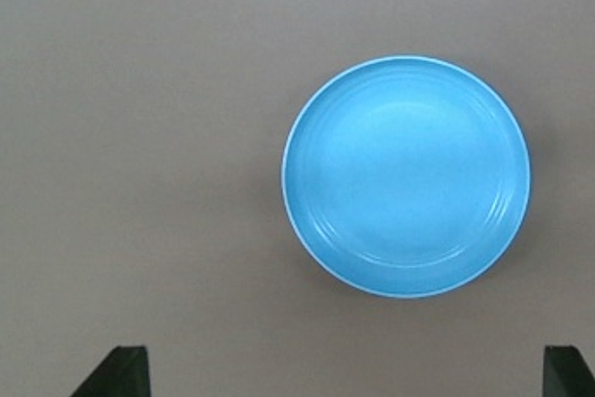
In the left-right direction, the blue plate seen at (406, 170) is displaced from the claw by 2.3 cm right.
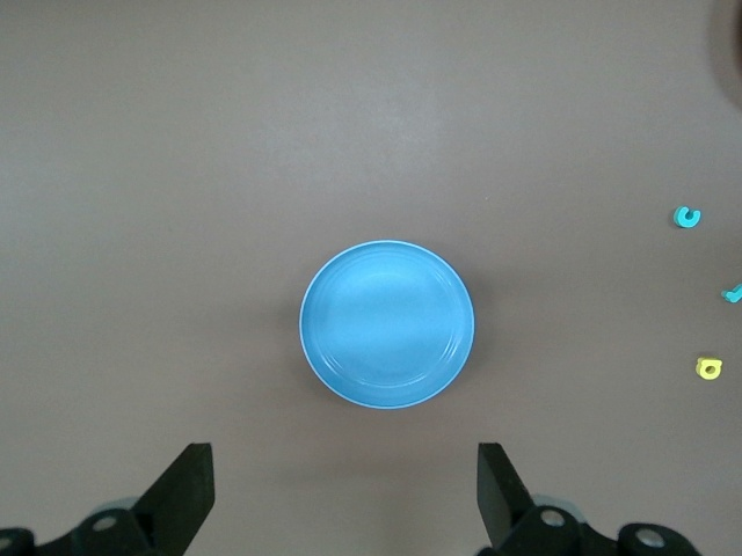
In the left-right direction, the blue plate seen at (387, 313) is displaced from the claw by 2.5 cm right.
